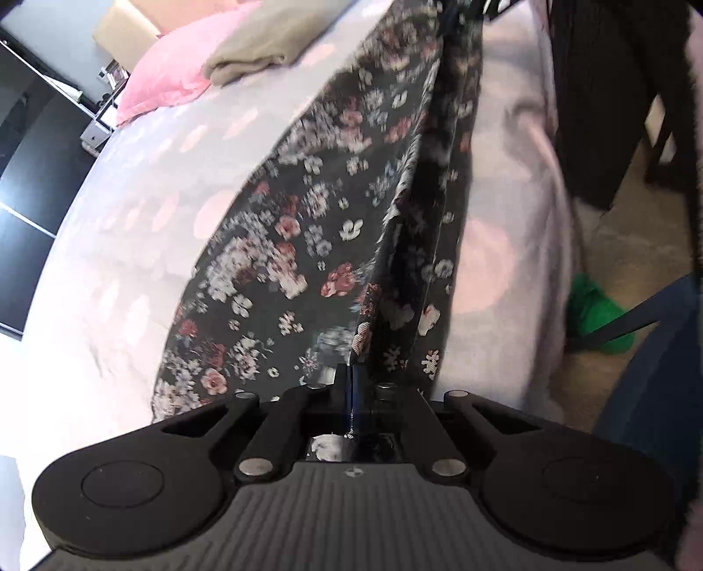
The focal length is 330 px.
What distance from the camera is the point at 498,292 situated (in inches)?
8.87

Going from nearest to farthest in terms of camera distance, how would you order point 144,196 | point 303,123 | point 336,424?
point 336,424 → point 303,123 → point 144,196

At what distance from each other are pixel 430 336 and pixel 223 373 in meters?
0.165

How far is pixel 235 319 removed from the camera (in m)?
0.270

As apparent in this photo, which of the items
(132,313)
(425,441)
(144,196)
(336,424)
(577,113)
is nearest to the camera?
(425,441)

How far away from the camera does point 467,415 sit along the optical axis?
0.081 metres

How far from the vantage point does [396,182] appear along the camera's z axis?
0.261 m

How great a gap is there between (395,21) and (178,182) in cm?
43.3

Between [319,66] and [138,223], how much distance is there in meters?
0.428

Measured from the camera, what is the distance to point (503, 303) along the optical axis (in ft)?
0.731

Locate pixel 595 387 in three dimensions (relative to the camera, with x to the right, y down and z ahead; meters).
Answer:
(0.509, 0.192, 0.547)

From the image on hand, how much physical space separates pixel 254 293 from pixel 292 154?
0.154m

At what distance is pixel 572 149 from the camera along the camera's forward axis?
0.264 meters

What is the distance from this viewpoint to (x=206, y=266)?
0.301m

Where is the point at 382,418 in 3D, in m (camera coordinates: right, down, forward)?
(0.008, 0.038, 0.097)

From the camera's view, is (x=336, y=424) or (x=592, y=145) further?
(x=592, y=145)

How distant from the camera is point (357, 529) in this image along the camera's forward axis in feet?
0.148

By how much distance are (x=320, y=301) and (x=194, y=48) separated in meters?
0.924

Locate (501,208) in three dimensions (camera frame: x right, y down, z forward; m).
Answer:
(0.119, -0.071, 0.244)

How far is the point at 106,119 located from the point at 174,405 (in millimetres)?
1784

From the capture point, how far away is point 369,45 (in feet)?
1.105
